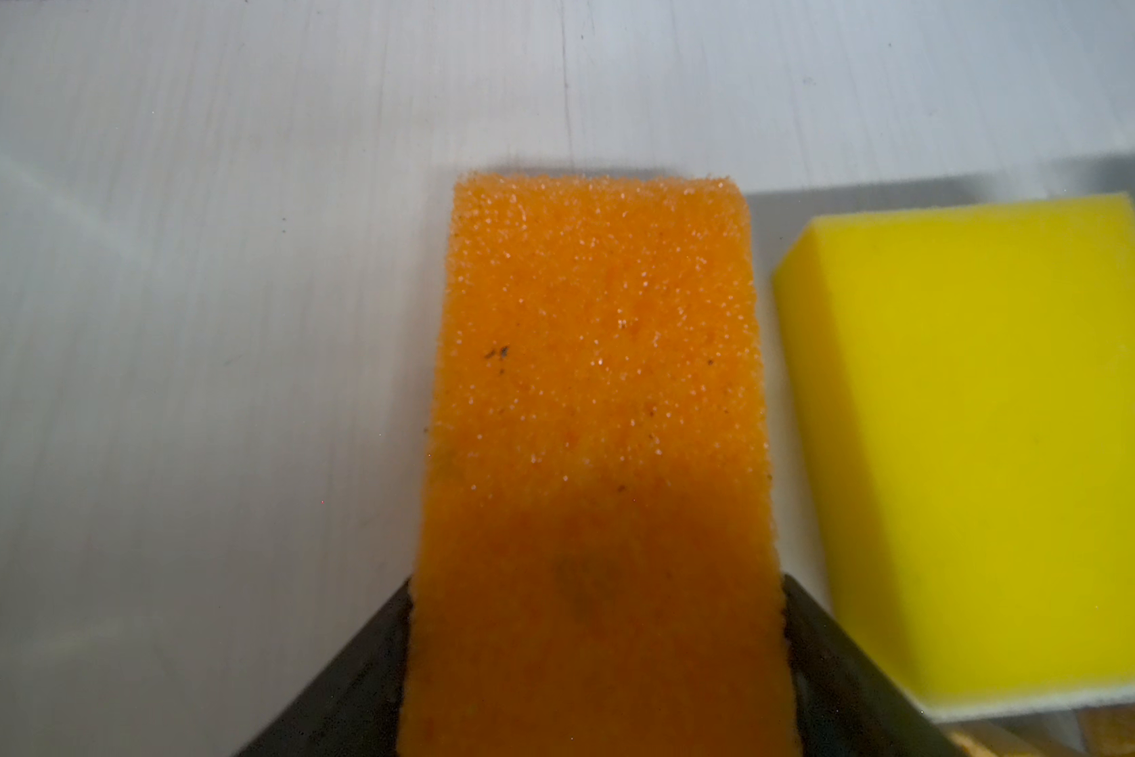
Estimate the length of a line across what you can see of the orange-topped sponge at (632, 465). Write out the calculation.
Physical size ≈ 6.3 cm
Edge pixels: (426, 465), (769, 465)
Apparent size = 769 - 426 = 343 px
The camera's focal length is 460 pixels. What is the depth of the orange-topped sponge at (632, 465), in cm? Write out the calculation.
Depth = focal length × physical size / apparent size = 460 × 6.3 / 343 = 8.4 cm
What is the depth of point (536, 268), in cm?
9.7
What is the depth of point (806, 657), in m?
0.079
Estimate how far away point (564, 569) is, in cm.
7.9
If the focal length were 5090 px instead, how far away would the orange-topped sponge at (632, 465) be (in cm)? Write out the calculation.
Depth = focal length × physical size / apparent size = 5090 × 6.3 / 343 = 93.5 cm
